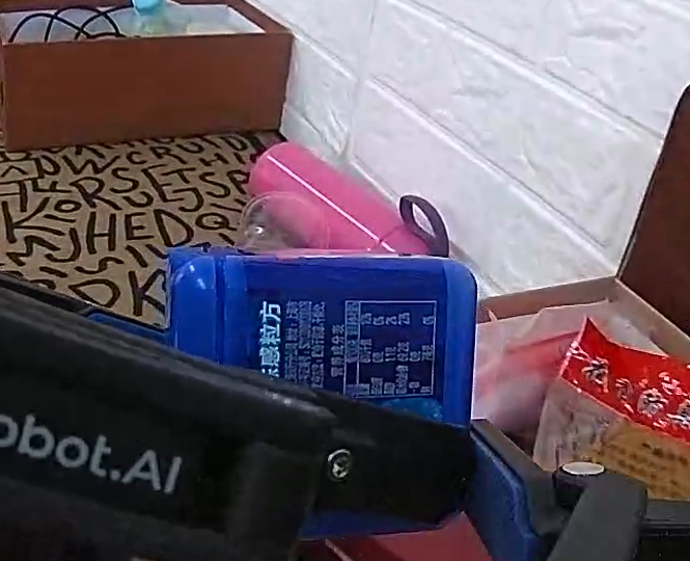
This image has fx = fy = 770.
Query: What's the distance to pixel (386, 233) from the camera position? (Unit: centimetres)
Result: 54.8 centimetres.
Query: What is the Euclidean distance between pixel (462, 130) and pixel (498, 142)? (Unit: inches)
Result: 1.6 inches.
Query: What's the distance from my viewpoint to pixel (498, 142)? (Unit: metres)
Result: 0.495 metres.
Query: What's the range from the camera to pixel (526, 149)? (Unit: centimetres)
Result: 47.3 centimetres.
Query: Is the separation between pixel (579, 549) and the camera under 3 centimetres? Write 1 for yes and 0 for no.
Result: 0
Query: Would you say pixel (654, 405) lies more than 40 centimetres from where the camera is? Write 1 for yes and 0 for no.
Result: 0
